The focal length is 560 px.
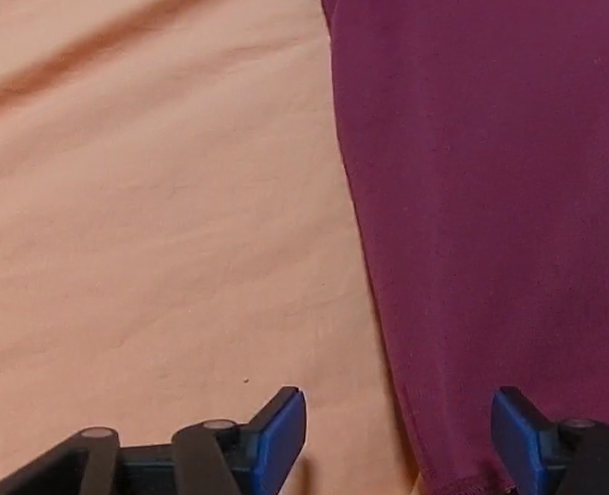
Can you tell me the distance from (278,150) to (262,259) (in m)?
0.064

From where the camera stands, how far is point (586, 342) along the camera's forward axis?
0.227 metres

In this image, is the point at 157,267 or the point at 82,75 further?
the point at 82,75

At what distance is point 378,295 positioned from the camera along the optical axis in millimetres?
248

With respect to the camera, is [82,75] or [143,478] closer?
[143,478]

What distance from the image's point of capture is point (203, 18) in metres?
0.342

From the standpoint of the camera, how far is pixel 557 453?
0.089 m

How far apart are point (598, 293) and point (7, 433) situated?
0.284 metres

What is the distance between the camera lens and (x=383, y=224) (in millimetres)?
262

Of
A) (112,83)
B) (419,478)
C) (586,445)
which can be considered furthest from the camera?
(112,83)

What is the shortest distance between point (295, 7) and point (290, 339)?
223mm

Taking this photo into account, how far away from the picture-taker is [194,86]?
12.29 inches

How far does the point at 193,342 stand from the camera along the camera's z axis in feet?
0.789

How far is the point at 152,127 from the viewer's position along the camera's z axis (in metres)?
0.299

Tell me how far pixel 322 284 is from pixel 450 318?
0.060 meters

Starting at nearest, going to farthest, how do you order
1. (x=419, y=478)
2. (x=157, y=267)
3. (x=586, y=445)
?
(x=586, y=445) → (x=419, y=478) → (x=157, y=267)

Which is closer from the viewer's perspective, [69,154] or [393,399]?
[393,399]

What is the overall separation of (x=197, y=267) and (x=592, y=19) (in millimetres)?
308

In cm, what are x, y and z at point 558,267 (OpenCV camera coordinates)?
(11.7, 0.9, 24.1)

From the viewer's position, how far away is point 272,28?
33.6 centimetres

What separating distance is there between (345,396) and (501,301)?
3.18 inches

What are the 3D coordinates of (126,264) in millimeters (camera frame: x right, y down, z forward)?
(-87, 8, 263)

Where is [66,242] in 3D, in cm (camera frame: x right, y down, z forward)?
(-12.3, -0.3, 27.0)
